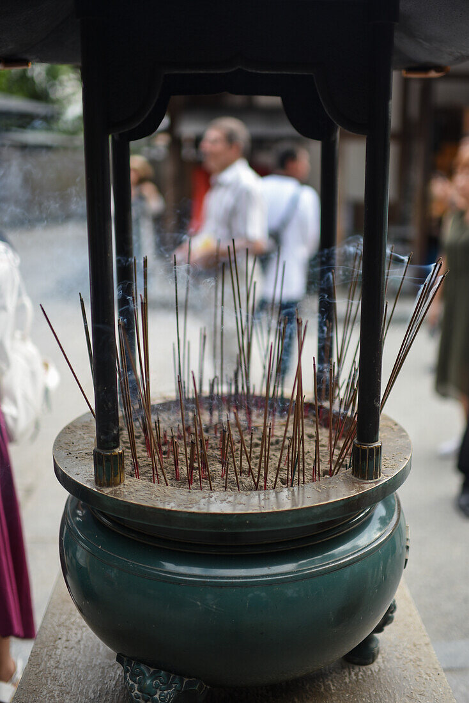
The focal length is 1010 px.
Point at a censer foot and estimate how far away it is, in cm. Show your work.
Location: (370, 641)
Endpoints: (356, 663), (395, 601)
Span in pixels = √((395 - 356)² + (663 - 601)²) = 73 px
True span ≈ 12.5 cm
Distance from the camera = focal length × true span / span in pixels = 1010 × 12.5 / 73 = 172.9 cm
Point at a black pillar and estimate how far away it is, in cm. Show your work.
Location: (373, 246)
Endpoints: (366, 478), (380, 4)
Span in pixels = √((380 - 366)² + (478 - 4)²) = 474 px
True span ≈ 70.1 cm
Distance from the camera = focal length × true span / span in pixels = 1010 × 70.1 / 474 = 149.4 cm
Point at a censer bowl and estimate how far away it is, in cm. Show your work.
Location: (229, 573)
Endpoints: (62, 562), (400, 570)
Span in pixels = √((400 - 62)² + (570 - 562)²) = 338 px
True span ≈ 49.3 cm
Distance from the camera = focal length × true span / span in pixels = 1010 × 49.3 / 338 = 147.3 cm
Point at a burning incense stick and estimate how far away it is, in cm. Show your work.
Location: (68, 361)
Endpoints: (39, 305), (96, 417)
Span in pixels = √((96 - 39)² + (417 - 305)²) = 126 px
True span ≈ 18.9 cm
Distance from the camera = focal length × true span / span in pixels = 1010 × 18.9 / 126 = 151.5 cm
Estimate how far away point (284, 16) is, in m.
1.47
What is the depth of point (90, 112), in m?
1.45
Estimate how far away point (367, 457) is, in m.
1.53
